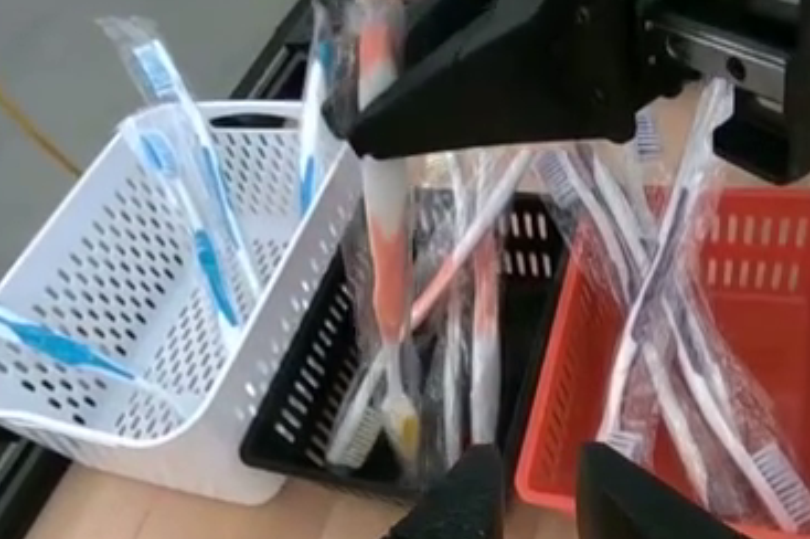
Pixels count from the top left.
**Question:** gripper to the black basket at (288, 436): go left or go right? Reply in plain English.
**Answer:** In the photo, the black basket at (288, 436) is found to the left of the gripper.

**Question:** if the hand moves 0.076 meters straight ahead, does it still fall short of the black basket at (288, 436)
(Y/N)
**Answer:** Y

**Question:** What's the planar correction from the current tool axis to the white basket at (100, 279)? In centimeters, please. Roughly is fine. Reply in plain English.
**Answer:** To line the gripper up with the white basket at (100, 279) in its own frame, it should move 21 centimeters left and 4 centimeters down.

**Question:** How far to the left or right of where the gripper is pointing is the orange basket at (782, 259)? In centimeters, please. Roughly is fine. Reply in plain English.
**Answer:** The TCP must translate sideways to align with the orange basket at (782, 259), by 13 centimeters right.

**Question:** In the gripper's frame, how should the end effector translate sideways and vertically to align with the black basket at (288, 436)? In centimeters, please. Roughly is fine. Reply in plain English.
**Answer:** The in-plane displacement from the gripper axis to the black basket at (288, 436) amounts to 9 centimeters left and 9 centimeters down.

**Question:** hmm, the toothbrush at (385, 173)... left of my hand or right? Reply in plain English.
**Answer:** Compared with the jaws, the toothbrush at (385, 173) is off to the left.

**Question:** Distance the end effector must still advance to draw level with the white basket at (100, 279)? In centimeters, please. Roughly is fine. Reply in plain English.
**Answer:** Depth-wise, along the approach, the white basket at (100, 279) lies in front of the fingers by 27 centimeters.

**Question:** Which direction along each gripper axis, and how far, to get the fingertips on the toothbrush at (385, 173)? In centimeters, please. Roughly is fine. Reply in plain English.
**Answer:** The TCP reaches the toothbrush at (385, 173) after a tool-frame translation of 3 centimeters left, 3 centimeters up and 11 centimeters forward.

